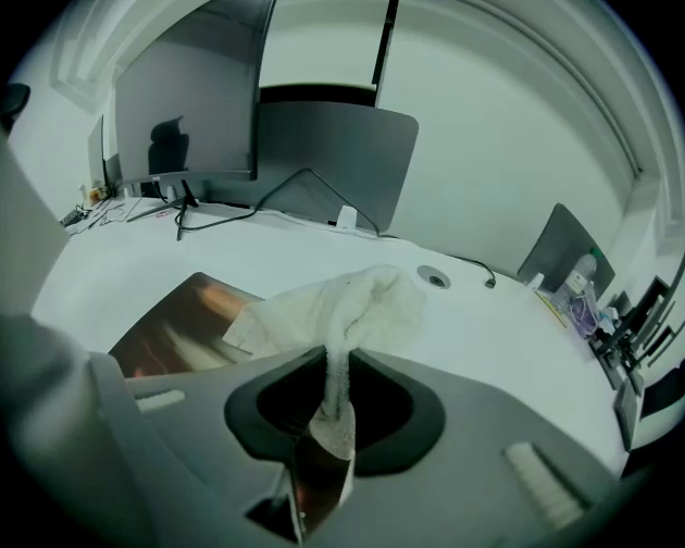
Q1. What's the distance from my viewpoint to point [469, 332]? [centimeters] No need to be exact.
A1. Approx. 20cm

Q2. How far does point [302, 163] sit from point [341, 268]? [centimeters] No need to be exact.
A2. Approx. 24cm

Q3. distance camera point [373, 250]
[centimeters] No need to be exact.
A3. Approx. 33cm

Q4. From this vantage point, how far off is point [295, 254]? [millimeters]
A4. Approx. 275mm

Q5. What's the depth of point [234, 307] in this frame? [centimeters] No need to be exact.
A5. Approx. 17cm

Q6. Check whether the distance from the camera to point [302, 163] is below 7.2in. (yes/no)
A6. No

